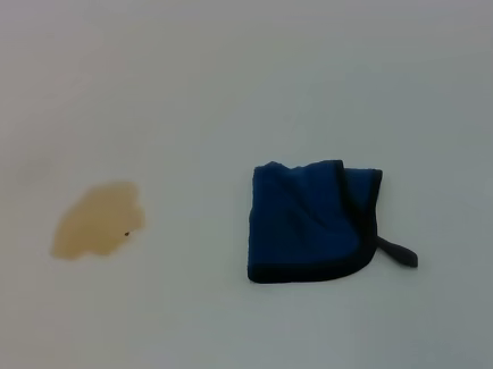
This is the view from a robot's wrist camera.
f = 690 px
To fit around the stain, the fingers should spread 8.7 cm.
